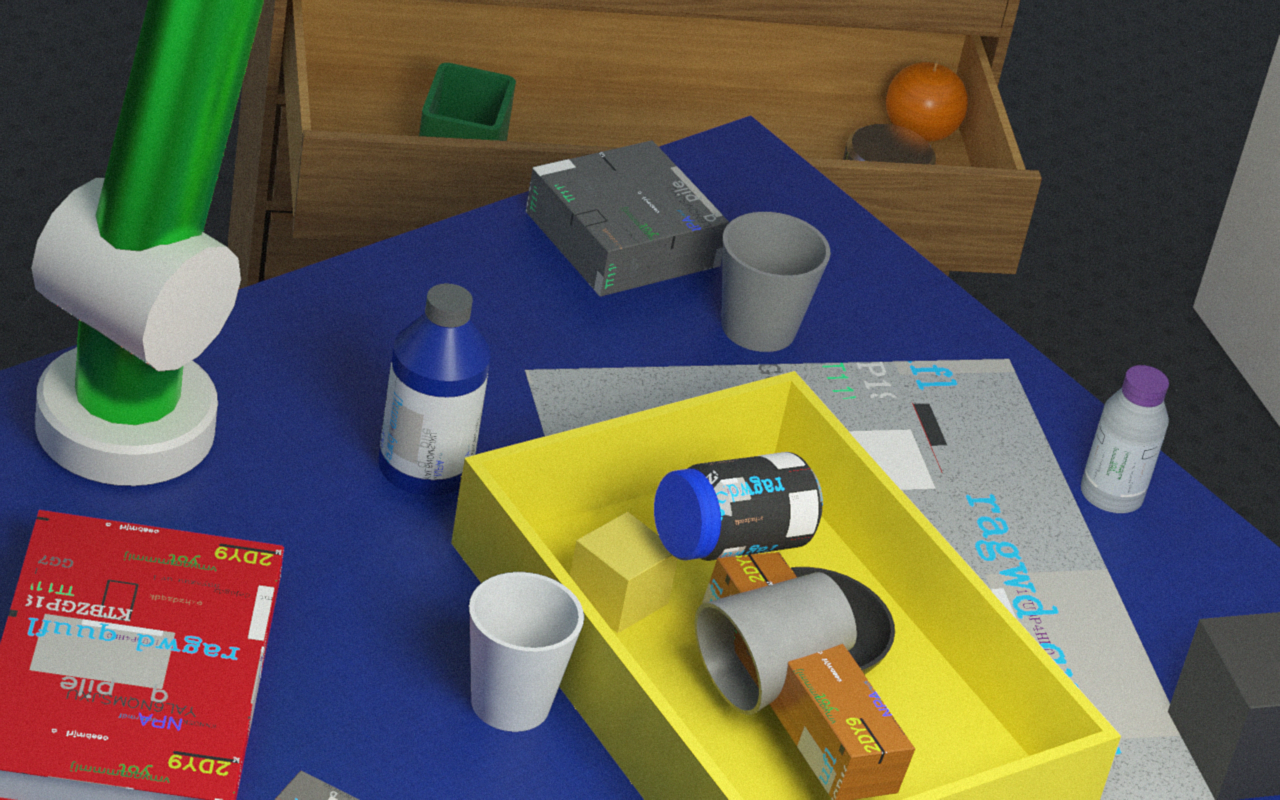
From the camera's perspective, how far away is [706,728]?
2.190 m

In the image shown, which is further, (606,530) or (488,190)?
(488,190)

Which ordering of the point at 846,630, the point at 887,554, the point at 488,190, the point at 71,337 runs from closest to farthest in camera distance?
the point at 846,630, the point at 887,554, the point at 488,190, the point at 71,337

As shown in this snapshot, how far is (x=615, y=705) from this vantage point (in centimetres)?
214.2

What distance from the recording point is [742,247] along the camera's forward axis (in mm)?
2513

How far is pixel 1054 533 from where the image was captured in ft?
7.864

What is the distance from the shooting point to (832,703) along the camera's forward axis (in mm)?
2115

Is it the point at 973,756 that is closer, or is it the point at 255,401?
the point at 973,756

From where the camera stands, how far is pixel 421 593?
225.3 cm

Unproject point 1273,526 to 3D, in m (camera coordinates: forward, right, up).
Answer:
(3.544, 0.652, -0.130)

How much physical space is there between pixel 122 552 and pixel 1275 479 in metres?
1.721

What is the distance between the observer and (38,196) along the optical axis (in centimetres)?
366.1

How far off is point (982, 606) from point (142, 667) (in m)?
0.538

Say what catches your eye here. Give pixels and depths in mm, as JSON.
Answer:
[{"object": "box", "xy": [626, 217], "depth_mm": 2538}, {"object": "cup", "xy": [520, 647], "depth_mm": 2110}]

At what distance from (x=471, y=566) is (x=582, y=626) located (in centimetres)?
14.5

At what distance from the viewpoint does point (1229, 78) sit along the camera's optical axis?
13.791 ft

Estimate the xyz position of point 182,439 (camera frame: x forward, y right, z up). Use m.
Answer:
(2.284, -0.303, -0.026)

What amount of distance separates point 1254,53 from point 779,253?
188.2 cm
